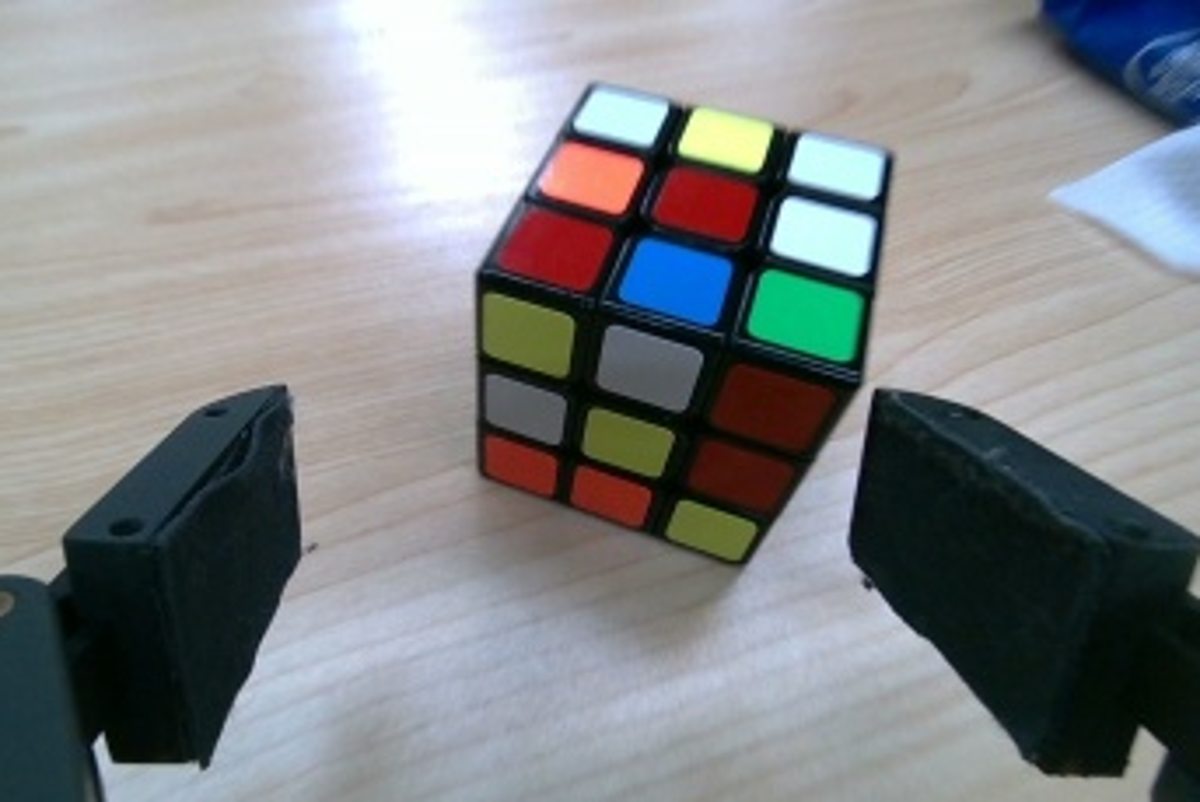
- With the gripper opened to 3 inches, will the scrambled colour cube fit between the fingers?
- Yep
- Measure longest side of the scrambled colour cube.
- 2.9 inches
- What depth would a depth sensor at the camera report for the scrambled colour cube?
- 4.1 inches
